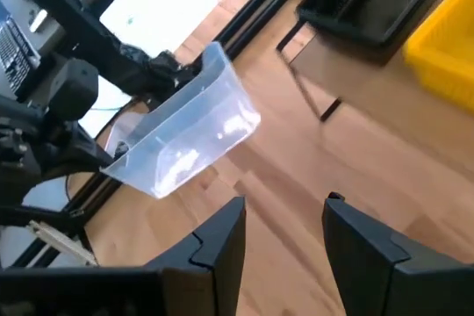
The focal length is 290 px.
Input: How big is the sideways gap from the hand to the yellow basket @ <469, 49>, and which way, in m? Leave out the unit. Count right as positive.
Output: 0.196
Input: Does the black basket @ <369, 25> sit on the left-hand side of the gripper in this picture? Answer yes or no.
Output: no
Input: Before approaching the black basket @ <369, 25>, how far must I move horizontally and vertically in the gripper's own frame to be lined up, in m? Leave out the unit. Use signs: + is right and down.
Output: (0.100, -0.081)
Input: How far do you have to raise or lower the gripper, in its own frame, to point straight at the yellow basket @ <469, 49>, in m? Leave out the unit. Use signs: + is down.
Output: -0.059
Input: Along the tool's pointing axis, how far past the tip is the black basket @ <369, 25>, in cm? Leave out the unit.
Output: 21.5
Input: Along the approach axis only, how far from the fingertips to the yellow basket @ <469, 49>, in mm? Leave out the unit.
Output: 203
